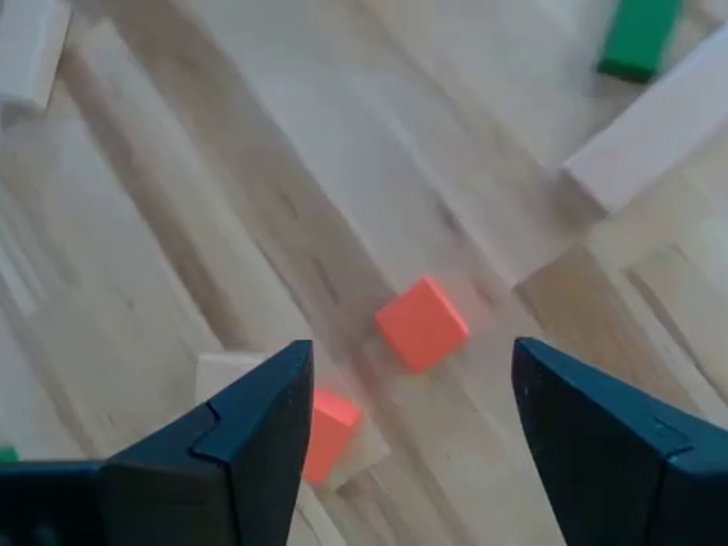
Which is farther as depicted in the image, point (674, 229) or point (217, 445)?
point (674, 229)

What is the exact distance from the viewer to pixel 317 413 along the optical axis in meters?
0.208

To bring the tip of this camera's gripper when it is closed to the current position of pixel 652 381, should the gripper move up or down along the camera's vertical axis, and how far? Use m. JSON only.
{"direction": "down", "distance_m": 0.029}

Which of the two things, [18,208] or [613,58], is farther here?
[18,208]

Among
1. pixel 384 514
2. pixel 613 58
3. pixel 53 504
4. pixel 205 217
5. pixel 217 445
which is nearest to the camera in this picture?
pixel 53 504

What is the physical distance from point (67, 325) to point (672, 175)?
1.025 feet

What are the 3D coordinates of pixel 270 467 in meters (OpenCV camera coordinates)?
(-0.014, 0.030, 0.075)

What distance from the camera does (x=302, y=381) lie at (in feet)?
0.301

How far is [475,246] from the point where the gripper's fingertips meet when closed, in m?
0.131

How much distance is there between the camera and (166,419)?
0.835ft

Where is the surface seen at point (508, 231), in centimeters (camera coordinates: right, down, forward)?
(6.7, -1.9, 22.7)

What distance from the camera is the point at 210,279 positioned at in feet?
0.834

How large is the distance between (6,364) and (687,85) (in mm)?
366

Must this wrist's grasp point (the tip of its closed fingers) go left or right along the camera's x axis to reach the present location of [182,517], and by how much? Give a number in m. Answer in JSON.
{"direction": "left", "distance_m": 0.030}

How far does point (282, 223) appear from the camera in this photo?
0.248 meters

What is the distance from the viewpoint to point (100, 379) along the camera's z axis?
10.34 inches

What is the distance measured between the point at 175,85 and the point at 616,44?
0.714 ft

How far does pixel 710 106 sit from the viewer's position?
199mm

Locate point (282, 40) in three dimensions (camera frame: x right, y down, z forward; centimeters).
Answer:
(-4.2, -12.0, 25.4)

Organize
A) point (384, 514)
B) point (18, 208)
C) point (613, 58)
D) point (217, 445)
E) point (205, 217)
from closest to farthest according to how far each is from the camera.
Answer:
1. point (217, 445)
2. point (613, 58)
3. point (384, 514)
4. point (205, 217)
5. point (18, 208)

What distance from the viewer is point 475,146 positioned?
232mm

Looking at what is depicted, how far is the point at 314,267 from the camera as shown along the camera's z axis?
0.800 ft

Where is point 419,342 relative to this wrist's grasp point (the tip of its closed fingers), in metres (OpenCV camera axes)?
(0.010, 0.010, 0.094)

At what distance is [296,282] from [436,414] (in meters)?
0.092

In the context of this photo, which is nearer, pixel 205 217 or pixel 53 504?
pixel 53 504

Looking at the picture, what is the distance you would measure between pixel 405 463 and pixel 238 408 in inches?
6.95

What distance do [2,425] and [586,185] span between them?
32.6 cm
